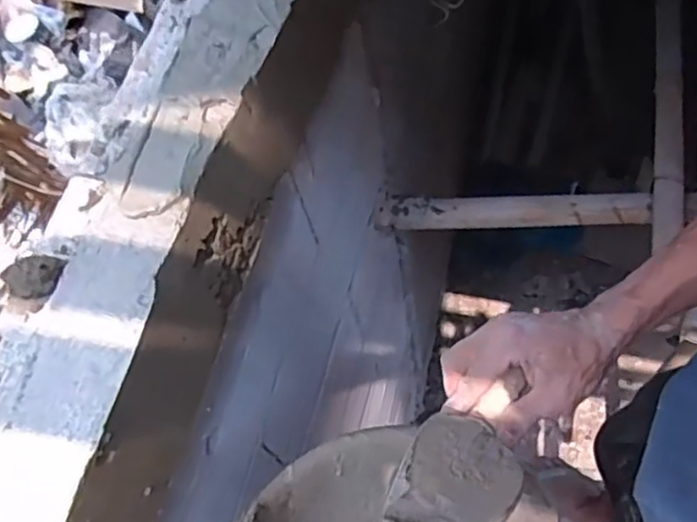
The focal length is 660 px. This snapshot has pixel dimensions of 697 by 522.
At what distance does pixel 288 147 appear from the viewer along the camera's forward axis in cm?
78.7

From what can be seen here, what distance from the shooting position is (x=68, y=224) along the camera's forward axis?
24.66 inches

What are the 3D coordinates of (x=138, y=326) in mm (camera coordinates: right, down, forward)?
(-162, 52, 559)

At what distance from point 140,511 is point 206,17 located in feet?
1.564

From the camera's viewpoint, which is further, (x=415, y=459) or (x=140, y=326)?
(x=140, y=326)

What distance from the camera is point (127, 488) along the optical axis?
1.848 ft

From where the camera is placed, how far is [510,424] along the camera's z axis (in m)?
0.468

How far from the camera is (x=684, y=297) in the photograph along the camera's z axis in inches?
17.22

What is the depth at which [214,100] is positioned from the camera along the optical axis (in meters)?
0.652

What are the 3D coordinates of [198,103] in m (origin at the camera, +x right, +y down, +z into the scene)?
(-0.135, -0.147, 0.652)

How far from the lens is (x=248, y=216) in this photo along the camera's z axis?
71.3 centimetres

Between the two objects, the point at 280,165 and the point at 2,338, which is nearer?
the point at 2,338

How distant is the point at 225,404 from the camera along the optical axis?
0.729 metres

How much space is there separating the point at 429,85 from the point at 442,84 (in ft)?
0.175

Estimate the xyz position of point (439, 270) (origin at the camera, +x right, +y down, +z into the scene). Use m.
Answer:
(0.399, 0.042, 2.823)

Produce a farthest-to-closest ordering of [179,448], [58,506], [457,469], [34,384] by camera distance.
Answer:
[179,448] > [34,384] > [58,506] > [457,469]

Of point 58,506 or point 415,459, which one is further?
point 58,506

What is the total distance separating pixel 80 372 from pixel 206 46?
34.3 centimetres

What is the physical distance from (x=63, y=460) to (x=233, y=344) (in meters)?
0.236

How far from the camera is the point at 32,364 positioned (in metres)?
0.557

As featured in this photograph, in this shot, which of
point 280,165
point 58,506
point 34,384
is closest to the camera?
point 58,506

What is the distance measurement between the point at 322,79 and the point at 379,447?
1.763 ft

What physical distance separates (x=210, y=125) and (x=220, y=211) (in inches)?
3.15
